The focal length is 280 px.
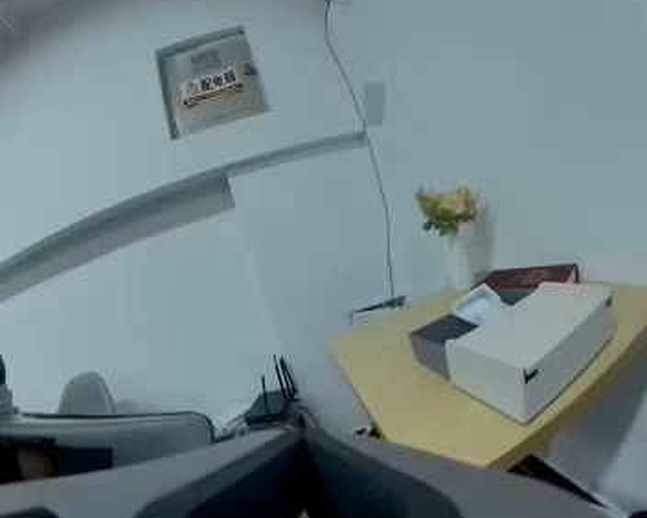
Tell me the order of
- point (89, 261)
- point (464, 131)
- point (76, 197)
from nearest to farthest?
1. point (464, 131)
2. point (76, 197)
3. point (89, 261)

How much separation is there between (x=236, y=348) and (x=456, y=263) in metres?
1.013

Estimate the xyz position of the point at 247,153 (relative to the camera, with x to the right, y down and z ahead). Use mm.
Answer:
(-325, -467, 1160)

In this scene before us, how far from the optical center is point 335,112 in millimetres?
1244

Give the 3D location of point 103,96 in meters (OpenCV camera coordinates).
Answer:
(-1.080, -0.865, 1.078)

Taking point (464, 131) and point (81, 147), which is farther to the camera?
point (81, 147)

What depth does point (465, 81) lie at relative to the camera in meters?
0.741

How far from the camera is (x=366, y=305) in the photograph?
1.292 meters

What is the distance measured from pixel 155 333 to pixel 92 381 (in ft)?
1.231

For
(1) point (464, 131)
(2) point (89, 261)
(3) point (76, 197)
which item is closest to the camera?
(1) point (464, 131)

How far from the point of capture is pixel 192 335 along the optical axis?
3.928 feet

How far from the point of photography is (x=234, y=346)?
1231 millimetres

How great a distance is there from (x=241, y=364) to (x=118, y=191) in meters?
1.002

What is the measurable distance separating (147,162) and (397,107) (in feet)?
3.670

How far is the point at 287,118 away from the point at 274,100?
0.374ft

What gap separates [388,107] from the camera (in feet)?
3.933

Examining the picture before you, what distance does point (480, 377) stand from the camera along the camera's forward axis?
32.0 centimetres

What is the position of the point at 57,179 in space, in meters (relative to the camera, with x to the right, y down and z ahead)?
(-1.288, -0.440, 1.015)

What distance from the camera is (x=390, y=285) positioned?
1.311m

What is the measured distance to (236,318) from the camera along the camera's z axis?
1239mm

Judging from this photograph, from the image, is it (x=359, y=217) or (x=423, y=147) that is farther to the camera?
(x=359, y=217)

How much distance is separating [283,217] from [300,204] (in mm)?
96

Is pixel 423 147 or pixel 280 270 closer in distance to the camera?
pixel 423 147
